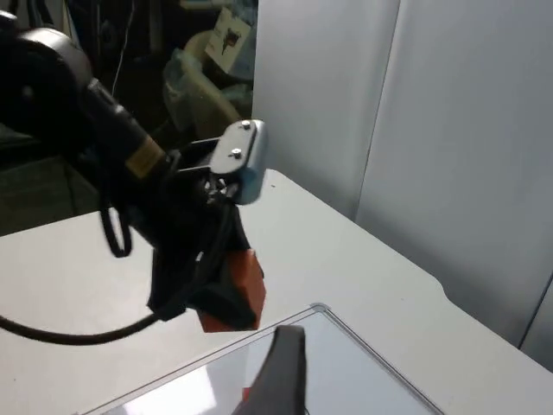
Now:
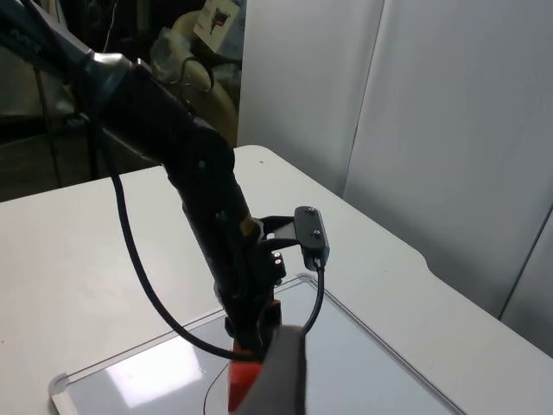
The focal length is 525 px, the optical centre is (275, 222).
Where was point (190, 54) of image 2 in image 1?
[202, 75]
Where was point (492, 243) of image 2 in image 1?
[510, 270]
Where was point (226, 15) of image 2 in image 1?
[238, 36]
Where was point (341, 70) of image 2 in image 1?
[353, 94]
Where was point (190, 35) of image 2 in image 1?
[202, 56]
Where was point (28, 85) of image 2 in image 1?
hidden
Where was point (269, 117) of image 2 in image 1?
[280, 140]
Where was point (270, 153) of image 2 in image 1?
[282, 176]
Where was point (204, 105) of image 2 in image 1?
[216, 125]
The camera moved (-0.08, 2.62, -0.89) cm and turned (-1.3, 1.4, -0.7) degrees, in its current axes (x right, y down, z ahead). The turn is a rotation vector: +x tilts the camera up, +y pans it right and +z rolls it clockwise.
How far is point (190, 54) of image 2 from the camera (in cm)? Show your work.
In image 1: (202, 75)
Lens distortion: small
Corrected for the turn = (202, 75) rotated by (1.3, -1.4, 0.7) degrees = (190, 61)
Disparity in y = 61 − 54 = 7 px, too small to triangulate
Depth by eye ≈ 210.3 cm
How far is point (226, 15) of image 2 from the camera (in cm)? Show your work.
In image 1: (238, 36)
Lens distortion: small
Corrected for the turn = (238, 36) rotated by (1.3, -1.4, 0.7) degrees = (227, 22)
Disparity in y = 22 − 15 = 7 px, too small to triangulate
Depth by eye ≈ 204.5 cm
